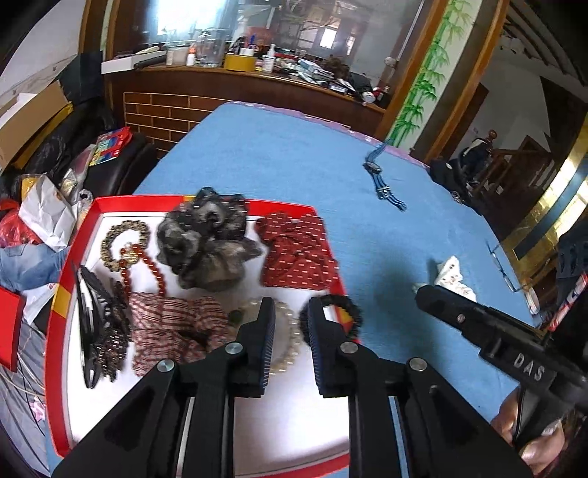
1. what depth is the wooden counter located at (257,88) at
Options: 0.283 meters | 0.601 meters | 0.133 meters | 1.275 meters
0.601 meters
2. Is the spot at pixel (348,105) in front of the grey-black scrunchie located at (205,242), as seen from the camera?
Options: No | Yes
No
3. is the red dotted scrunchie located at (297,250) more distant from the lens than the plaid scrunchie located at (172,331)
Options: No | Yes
Yes
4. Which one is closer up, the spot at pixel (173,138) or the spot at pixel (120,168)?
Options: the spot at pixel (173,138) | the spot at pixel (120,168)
the spot at pixel (120,168)
